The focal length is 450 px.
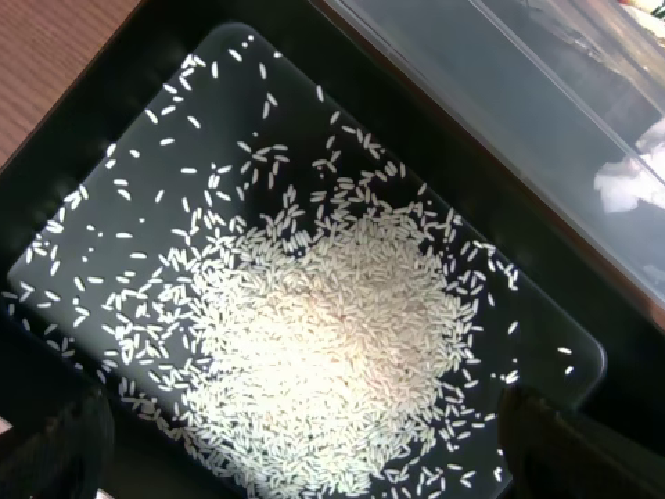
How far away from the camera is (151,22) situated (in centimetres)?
17.2

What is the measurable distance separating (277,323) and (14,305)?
11.5cm

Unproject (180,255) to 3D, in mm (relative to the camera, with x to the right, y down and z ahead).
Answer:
(-67, 3, 193)

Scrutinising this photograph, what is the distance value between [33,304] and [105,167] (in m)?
0.068

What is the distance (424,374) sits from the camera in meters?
0.214

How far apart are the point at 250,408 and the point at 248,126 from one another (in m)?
0.126

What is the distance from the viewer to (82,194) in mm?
186

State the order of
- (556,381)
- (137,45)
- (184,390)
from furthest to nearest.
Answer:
(556,381)
(184,390)
(137,45)

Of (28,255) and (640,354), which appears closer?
(28,255)

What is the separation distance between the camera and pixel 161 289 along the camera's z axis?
0.634 ft

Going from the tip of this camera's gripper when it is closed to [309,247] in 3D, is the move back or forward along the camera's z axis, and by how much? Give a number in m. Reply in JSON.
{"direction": "forward", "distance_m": 0.106}

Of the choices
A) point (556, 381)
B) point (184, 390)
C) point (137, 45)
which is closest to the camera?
point (137, 45)

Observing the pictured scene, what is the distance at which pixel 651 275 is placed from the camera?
0.212 meters

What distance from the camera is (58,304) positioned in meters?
0.188

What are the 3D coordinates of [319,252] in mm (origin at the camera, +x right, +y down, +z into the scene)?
(-6, 2, 202)

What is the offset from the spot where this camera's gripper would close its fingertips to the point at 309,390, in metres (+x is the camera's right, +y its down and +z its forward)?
(-0.003, 0.030, 0.111)

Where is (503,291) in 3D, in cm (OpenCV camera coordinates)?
(8.0, 2.0, 21.7)

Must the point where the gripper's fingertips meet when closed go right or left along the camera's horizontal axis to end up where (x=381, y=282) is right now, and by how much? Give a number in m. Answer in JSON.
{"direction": "right", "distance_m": 0.029}

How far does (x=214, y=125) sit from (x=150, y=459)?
0.495ft

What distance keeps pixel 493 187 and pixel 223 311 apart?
0.124 m

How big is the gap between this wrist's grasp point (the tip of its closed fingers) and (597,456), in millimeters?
54

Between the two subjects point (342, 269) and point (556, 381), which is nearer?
point (342, 269)

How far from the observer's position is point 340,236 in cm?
20.3

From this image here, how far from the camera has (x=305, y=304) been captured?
0.202 m

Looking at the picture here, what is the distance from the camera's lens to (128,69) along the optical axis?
17.7 centimetres

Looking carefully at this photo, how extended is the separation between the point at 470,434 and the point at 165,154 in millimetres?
192
